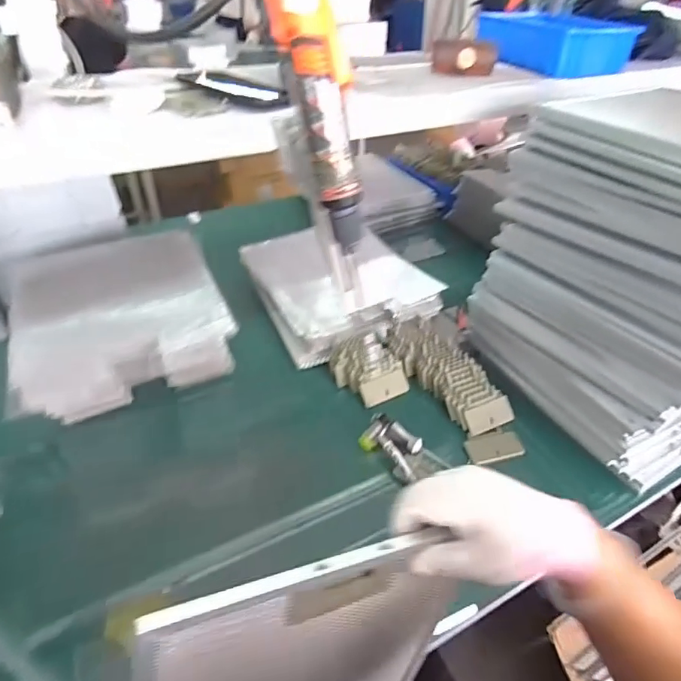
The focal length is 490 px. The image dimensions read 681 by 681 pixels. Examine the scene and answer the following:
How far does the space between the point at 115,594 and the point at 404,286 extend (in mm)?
821

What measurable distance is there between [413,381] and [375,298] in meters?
0.23

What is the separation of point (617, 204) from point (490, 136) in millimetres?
1241

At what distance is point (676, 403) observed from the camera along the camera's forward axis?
0.59 meters

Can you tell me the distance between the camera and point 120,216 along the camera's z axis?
0.99m

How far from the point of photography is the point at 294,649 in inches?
19.34

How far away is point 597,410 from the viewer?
2.218 ft

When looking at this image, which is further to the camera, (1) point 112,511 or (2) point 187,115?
(1) point 112,511

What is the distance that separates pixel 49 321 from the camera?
0.70 meters

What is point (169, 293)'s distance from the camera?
765 millimetres

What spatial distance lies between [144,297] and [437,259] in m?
0.99

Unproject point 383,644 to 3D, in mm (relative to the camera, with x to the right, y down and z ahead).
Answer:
(45, 306, 514)

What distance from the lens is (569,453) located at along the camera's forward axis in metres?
0.79

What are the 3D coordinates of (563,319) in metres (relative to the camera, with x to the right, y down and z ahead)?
(0.322, -0.032, 0.686)

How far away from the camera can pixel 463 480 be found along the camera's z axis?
403 mm

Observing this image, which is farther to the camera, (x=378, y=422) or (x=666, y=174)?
(x=378, y=422)

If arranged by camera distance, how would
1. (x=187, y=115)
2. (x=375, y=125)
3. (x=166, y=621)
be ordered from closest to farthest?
(x=166, y=621) → (x=187, y=115) → (x=375, y=125)

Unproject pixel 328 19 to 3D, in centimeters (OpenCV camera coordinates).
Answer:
(-0.7, -20.7, 30.1)

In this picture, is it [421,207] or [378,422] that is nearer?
[378,422]

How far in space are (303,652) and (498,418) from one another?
1.470ft

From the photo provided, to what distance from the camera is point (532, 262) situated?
699mm

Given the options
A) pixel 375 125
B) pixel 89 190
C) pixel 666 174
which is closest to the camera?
pixel 666 174

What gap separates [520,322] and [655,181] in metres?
0.29
